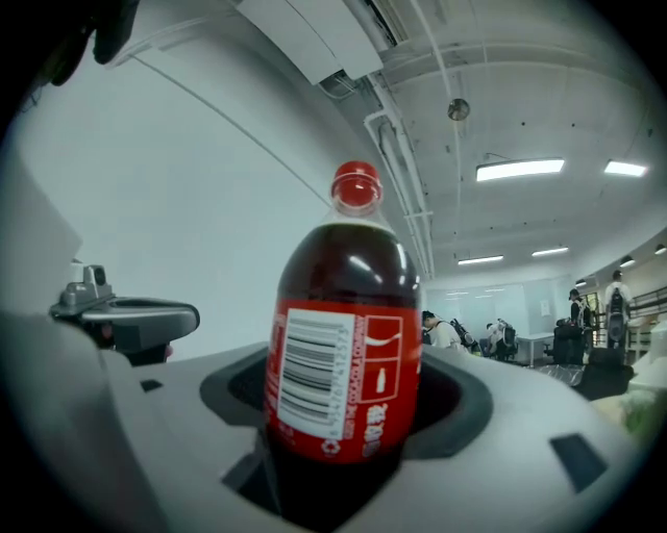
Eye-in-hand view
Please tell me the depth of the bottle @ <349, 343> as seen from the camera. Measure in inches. 2.2 inches
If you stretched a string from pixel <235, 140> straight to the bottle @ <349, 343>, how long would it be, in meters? 0.871 meters
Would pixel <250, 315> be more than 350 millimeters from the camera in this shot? Yep
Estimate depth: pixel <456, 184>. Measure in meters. 2.173 meters
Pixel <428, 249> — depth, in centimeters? 281.3 centimeters
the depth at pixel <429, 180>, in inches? 89.0 inches
